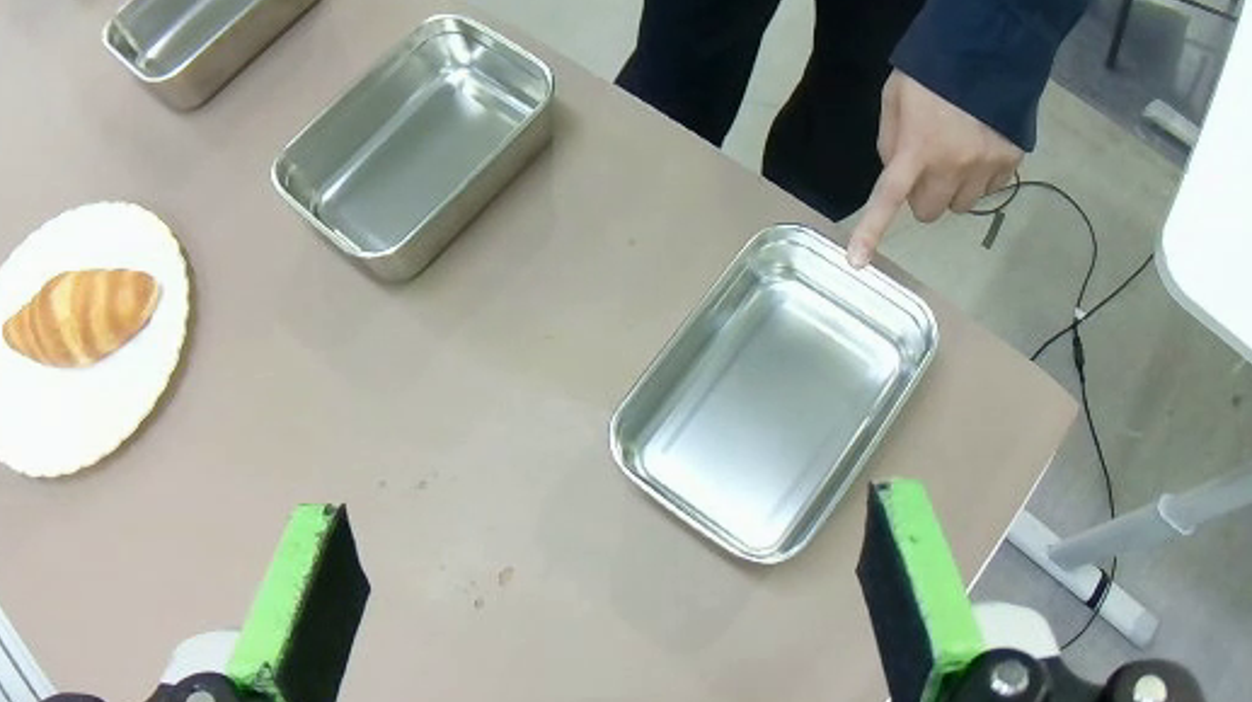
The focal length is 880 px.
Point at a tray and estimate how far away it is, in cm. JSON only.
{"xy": [754, 419], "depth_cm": 52.4}
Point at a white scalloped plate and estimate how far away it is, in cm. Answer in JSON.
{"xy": [47, 419], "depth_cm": 56.1}
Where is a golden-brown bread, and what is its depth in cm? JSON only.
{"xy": [85, 315], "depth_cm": 56.0}
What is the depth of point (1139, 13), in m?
1.726
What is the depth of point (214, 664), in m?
0.101
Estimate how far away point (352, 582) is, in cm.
13.3
